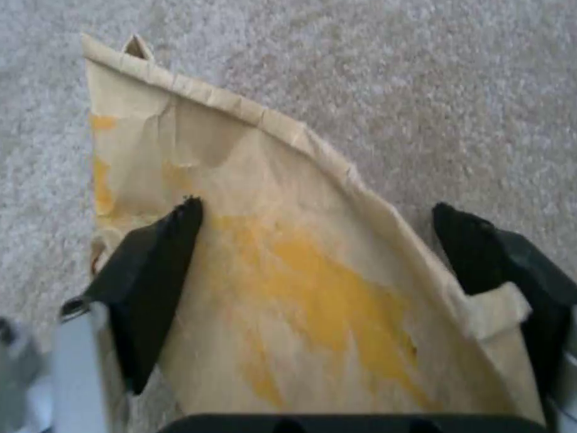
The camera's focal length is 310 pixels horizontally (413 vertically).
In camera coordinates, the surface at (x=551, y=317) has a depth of 74 mm.
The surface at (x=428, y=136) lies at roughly 131 mm from the camera.
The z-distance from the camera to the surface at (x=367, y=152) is 135 mm.
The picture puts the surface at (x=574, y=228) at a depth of 114 mm.
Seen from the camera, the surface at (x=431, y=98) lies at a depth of 135 mm.
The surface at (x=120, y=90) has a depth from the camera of 138 mm.
